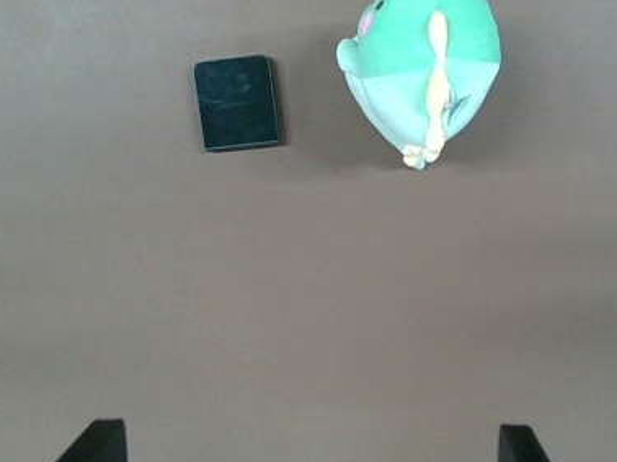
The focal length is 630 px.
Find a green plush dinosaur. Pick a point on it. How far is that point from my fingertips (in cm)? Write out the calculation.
Where the fingertips would meet: at (318, 439), depth ~ 16.4 cm
Green plush dinosaur: at (418, 61), depth ~ 42.5 cm
Forward = object depth - fingertip depth = 42.5 - 16.4 = 26.1 cm
Right of the fingertips ~ 5.0 cm
Down from the fingertips ~ -16.0 cm
Straight-line distance = sqrt(forward**2 + right**2 + down**2) = sqrt(26.1**2 + 5.0**2 + (-16.0)**2) = 31.0 cm
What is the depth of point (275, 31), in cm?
59.4
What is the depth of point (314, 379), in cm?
65.7
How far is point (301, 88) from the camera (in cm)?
60.4
